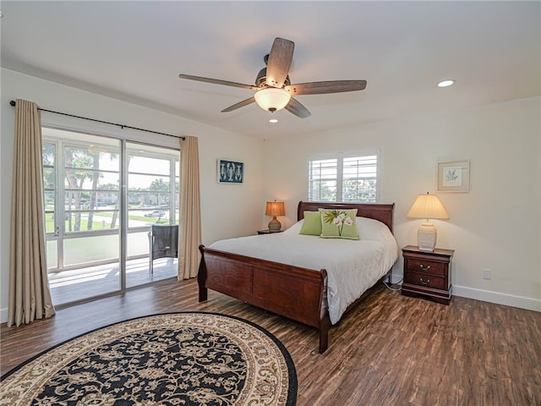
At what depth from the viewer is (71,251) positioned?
12.7 feet

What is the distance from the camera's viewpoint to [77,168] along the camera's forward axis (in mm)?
3668

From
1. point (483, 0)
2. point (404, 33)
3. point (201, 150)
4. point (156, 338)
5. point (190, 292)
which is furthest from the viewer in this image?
point (201, 150)

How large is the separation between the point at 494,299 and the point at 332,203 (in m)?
2.56

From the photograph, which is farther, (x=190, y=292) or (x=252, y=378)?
(x=190, y=292)

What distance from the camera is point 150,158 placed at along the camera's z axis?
419cm

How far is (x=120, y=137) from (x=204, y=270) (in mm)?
2111

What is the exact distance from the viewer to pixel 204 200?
4.73m

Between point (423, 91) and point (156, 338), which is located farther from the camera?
point (423, 91)

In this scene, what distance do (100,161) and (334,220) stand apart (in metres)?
3.43

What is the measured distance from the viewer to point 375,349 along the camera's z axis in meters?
2.42

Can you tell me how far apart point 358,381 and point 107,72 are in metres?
3.61

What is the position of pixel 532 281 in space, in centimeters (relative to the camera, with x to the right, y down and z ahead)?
(320, 96, 329)

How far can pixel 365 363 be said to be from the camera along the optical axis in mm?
2221

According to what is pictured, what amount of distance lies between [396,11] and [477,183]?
2846 mm

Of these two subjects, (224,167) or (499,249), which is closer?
(499,249)

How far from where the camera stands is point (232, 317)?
299 centimetres

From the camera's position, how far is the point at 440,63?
2459mm

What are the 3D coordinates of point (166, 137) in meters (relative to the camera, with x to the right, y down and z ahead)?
(-1.59, -1.00, 4.12)

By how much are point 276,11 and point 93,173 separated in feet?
10.8

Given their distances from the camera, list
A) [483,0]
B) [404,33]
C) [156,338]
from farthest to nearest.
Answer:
[156,338], [404,33], [483,0]

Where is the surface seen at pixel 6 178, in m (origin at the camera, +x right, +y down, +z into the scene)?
(-2.72, -0.26, 2.78)

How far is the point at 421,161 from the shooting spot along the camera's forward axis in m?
4.04
